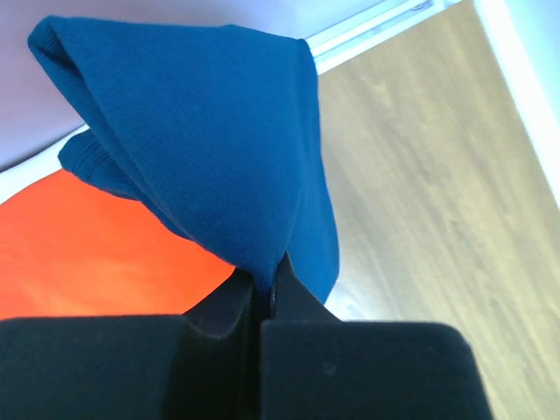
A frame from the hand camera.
distance camera to the spot at pixel 416,156: 41 centimeters
the spot at pixel 505,294 observed depth: 45 centimeters
the spot at pixel 394,378 distance from viewpoint: 3 centimeters
nearest to cam (the spot at pixel 180,336|the spot at pixel 486,96): the spot at pixel 180,336
the spot at pixel 304,34 camera depth: 37 centimeters
est. distance the spot at pixel 416,156 to the spot at pixel 304,34: 19 centimeters
the spot at pixel 443,122 depth estimate: 42 centimeters
3D dist the spot at pixel 505,294 to the spot at pixel 394,378: 51 centimeters
